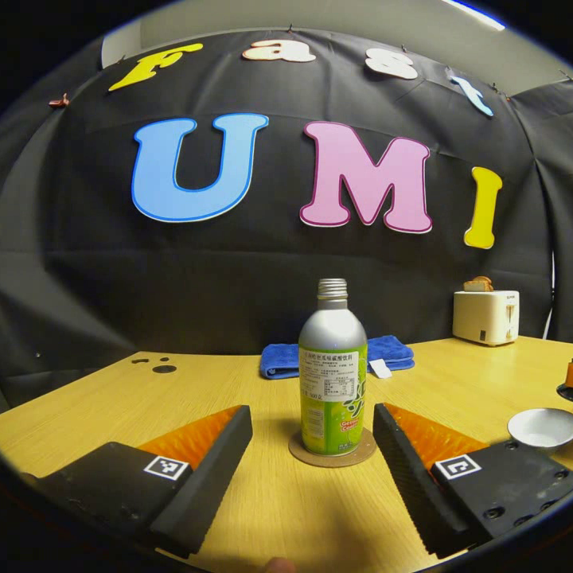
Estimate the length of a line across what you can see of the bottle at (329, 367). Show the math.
Physical size ≈ 5.9 cm
Endpoints: (299, 367), (366, 367)
Apparent size = 366 - 299 = 67 px
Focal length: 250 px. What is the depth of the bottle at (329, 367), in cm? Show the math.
Depth = focal length × physical size / apparent size = 250 × 5.9 / 67 = 22.0 cm
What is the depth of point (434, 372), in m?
0.43
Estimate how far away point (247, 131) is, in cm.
47.5
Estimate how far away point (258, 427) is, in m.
0.28
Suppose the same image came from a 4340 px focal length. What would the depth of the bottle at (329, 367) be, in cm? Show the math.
Depth = focal length × physical size / apparent size = 4340 × 5.9 / 67 = 382.2 cm
